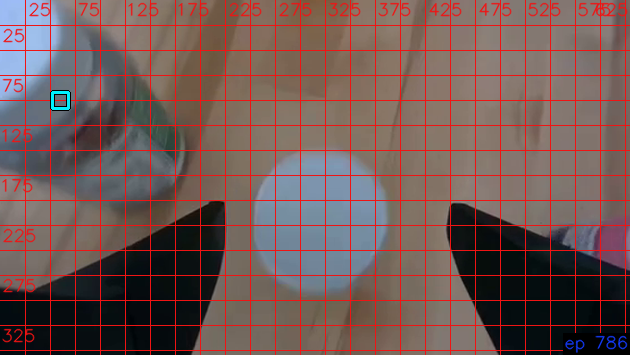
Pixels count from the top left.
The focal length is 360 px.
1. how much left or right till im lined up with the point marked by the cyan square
Probably 8.8 cm to the left.
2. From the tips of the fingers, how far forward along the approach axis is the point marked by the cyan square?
1.5 cm ahead.
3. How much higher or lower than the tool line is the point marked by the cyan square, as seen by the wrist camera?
Approximately 3.4 cm up.
